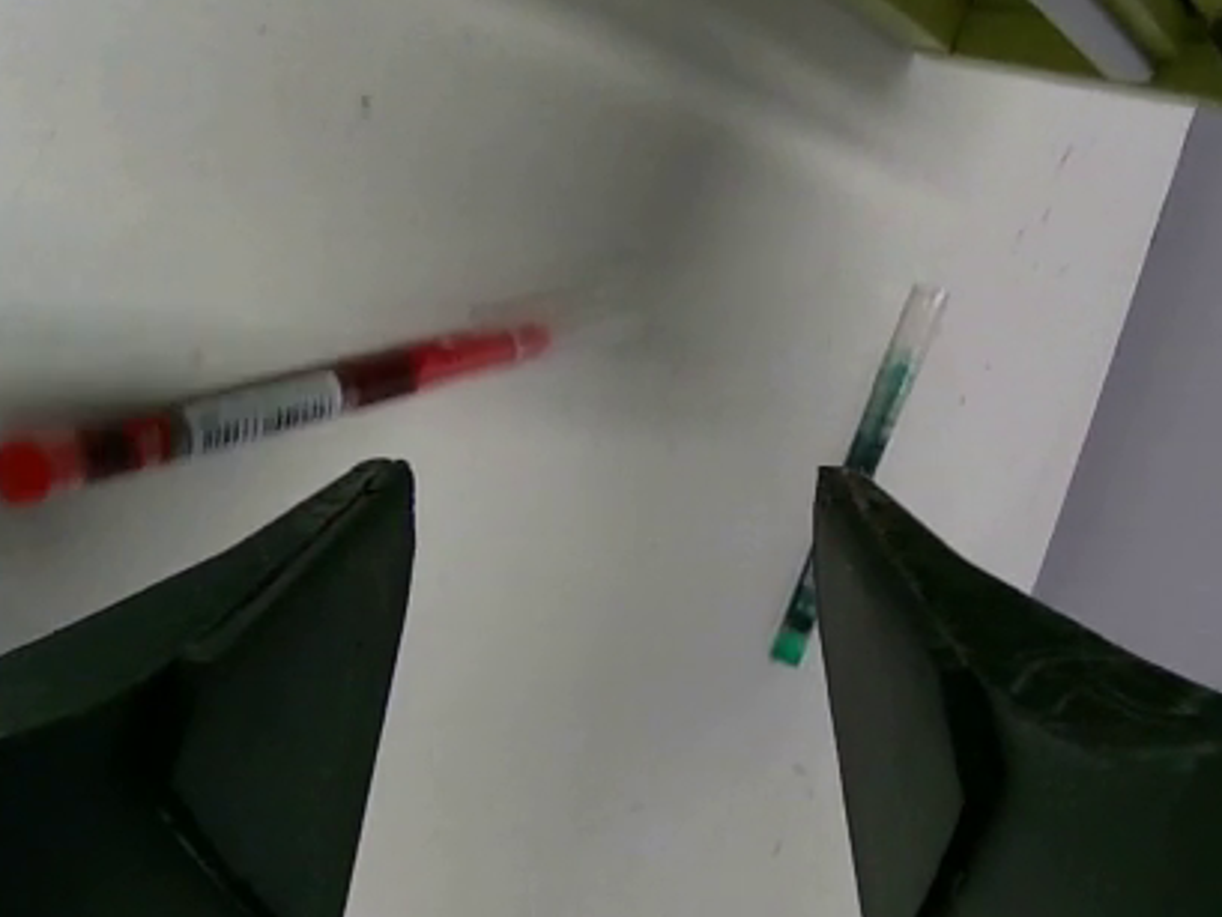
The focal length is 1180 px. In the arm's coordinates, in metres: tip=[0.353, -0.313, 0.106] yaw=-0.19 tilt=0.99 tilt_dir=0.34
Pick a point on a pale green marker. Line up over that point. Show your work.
Pale green marker: pixel (921, 315)
Where the gripper would land: (201, 317)
Error right in the picture ≈ 0.260 m
Error up in the picture ≈ -0.086 m
Picture right, in the arm's axes = (cos(yaw), sin(yaw)) = (cos(-0.19), sin(-0.19)) = (0.982, -0.189)
Picture up, in the arm's axes = (-sin(yaw), cos(yaw)) = (0.189, 0.982)
Move = error right × picture right + error up × picture up = 0.260 × (0.982, -0.189) + (-0.086) × (0.189, 0.982) = (0.239, -0.134) m
New position = tip + move = (0.353, -0.313) + (0.239, -0.134) = (0.592, -0.447) m
Distance to move = √(0.239² + (-0.134)²) = 0.274 m
Lined up already (within 0.02 m)? 0.274 ≥ 0.02, so no
